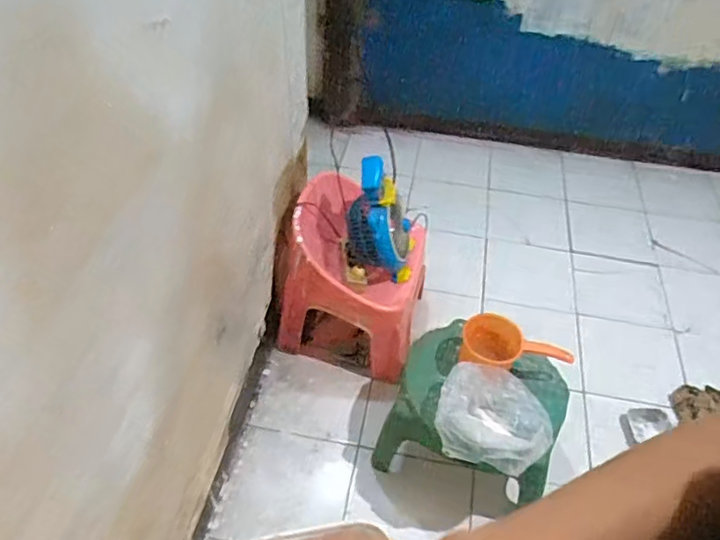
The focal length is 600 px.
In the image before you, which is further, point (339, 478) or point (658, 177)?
point (658, 177)

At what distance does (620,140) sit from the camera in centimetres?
258.8

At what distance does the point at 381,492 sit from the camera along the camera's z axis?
1418 millimetres

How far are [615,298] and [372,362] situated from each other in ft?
2.70

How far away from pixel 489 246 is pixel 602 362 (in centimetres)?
49.3

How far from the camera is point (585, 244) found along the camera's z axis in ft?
6.45

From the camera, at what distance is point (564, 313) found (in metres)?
1.81

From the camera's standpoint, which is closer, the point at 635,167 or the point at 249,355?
the point at 249,355

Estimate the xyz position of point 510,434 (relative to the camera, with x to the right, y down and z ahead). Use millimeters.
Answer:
(302, 331, 1211)

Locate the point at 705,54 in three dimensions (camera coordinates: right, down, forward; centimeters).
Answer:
(108.9, -67.7, 191.6)

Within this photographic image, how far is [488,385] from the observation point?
1264 mm

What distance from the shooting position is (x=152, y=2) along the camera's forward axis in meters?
1.02

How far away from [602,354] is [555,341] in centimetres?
14.7

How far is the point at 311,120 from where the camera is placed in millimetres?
2080

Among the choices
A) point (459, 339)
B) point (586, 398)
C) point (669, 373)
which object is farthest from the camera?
point (669, 373)

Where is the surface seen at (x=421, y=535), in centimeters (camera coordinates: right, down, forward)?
(13.4, 57.8, 131.3)

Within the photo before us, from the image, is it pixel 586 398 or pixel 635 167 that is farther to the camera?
pixel 635 167

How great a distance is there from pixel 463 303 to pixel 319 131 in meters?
0.80

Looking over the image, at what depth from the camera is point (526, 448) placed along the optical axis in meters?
1.18

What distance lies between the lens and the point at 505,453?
116.3 centimetres

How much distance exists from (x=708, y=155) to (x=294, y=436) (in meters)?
1.88

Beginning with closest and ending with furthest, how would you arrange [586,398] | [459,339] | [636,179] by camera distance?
[459,339]
[586,398]
[636,179]

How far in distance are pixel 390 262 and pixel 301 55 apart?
0.53 metres
